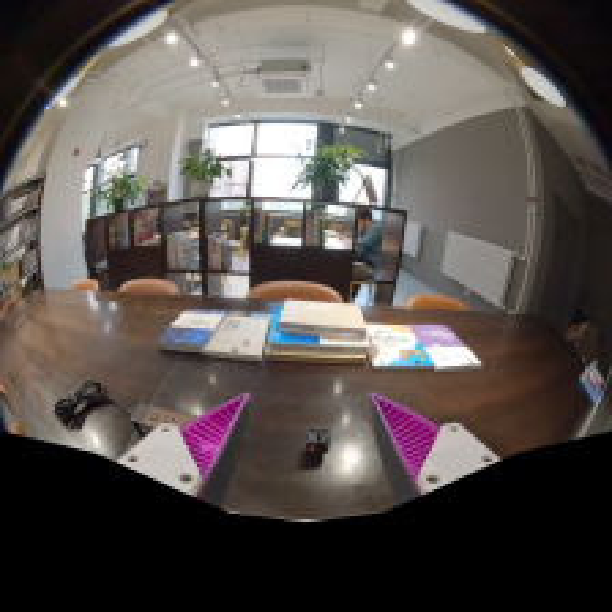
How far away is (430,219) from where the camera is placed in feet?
13.041

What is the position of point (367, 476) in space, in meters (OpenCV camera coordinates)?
(0.105, 0.295, 0.321)

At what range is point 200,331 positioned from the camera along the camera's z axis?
0.666m

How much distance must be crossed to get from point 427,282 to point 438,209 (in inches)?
57.40

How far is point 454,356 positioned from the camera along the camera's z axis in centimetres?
64.5

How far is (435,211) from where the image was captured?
3741 mm

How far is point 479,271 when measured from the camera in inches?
102.47

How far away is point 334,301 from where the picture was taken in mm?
1073

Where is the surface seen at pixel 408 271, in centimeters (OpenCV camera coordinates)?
(230.1, -75.5, 503.3)

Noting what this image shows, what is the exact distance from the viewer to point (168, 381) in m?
0.495

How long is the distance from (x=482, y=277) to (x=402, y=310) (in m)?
2.492

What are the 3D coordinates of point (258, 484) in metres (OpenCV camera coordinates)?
(-0.078, 0.291, 0.298)

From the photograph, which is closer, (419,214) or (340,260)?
(340,260)

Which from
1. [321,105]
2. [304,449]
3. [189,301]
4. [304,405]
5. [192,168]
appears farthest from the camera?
[321,105]

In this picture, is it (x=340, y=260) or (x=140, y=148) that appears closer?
(x=340, y=260)

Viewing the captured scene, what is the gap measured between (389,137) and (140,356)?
6.957m

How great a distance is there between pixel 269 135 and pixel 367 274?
5511 millimetres

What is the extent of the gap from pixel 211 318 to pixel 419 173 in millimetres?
5181

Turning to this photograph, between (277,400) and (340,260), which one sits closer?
(277,400)

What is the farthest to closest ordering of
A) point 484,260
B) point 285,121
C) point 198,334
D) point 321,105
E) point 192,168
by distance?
point 285,121, point 321,105, point 484,260, point 192,168, point 198,334

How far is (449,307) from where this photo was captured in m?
1.100

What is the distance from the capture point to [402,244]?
177.1 cm

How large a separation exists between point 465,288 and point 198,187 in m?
3.702
